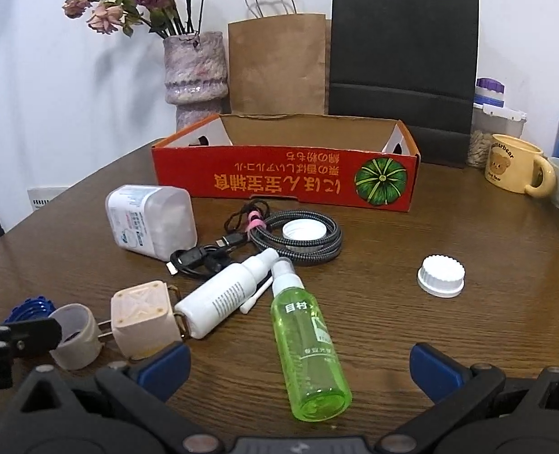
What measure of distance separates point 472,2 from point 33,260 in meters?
0.74

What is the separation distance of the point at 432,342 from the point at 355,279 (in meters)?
0.09

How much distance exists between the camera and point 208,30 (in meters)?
0.67

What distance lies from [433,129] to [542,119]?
0.30 m

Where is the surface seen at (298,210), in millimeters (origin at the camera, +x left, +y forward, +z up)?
(-20, 355, 18)

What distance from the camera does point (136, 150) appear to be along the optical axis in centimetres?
70.3

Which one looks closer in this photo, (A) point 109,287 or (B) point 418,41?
(A) point 109,287

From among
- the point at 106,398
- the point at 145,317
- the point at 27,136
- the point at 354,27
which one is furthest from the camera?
the point at 27,136

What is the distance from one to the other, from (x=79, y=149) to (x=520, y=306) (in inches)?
45.37

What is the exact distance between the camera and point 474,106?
488 millimetres

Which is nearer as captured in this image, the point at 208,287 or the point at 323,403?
the point at 323,403

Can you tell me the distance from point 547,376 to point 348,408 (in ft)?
0.41

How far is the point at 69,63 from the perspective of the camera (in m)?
0.79

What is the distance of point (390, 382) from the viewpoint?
181 mm

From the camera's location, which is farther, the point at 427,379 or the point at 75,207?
the point at 75,207

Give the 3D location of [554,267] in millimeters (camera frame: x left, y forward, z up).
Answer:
(-295, 272, -35)

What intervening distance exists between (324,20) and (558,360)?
64.2 cm

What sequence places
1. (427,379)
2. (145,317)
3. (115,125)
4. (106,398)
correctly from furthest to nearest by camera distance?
(115,125) → (145,317) → (427,379) → (106,398)

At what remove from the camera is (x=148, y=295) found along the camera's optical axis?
214mm

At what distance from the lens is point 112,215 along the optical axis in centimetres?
30.1

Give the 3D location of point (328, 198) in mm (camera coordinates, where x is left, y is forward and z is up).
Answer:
(-57, 394, 35)

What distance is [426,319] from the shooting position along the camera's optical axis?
22.6cm

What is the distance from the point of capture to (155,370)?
0.326 ft
